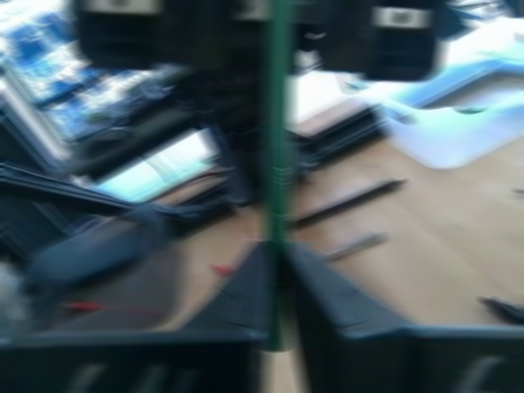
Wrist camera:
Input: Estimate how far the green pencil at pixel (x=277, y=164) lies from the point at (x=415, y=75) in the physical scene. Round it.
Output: approx 11 centimetres
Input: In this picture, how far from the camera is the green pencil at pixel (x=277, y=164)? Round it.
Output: Depth: 10 centimetres.
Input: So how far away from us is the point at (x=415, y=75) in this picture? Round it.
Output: Approximately 17 centimetres.
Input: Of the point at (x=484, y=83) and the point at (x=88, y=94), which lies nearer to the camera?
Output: the point at (x=484, y=83)
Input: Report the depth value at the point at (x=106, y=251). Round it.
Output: The depth is 48 centimetres.
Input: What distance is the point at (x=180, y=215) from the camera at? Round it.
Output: That's 49 centimetres.
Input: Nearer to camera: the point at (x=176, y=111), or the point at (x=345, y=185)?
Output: That's the point at (x=345, y=185).
